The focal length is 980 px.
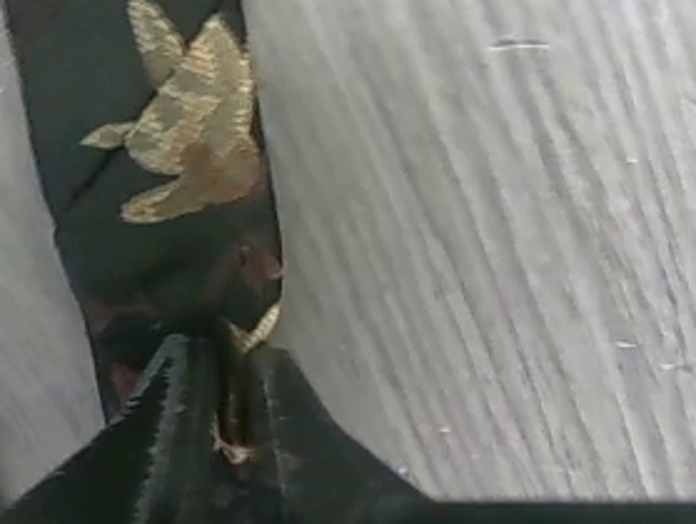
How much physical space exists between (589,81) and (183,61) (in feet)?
0.18

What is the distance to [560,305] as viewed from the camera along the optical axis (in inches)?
5.89

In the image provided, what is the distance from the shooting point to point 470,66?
0.13 m

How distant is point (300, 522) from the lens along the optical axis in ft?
0.26

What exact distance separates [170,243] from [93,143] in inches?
0.70

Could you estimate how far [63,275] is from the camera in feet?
0.48

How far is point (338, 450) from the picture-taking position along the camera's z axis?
3.94 inches

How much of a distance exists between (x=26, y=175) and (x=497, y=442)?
0.276 feet

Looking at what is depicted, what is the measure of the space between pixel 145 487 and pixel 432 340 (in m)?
0.07

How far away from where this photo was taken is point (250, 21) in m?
0.13

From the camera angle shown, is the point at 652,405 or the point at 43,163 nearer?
the point at 43,163

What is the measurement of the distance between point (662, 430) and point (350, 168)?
2.60 inches

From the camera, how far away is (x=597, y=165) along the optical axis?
14.1 cm

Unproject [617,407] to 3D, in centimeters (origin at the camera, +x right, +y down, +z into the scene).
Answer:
(4.2, 2.3, 15.8)

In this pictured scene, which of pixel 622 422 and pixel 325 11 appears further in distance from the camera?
pixel 622 422

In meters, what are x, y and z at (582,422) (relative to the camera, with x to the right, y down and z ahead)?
(0.037, 0.025, 0.159)

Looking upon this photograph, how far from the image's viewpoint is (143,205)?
0.14 m

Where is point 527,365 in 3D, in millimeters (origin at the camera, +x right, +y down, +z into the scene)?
(27, 16, 154)

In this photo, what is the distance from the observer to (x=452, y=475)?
0.532ft

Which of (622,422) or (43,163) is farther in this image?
(622,422)
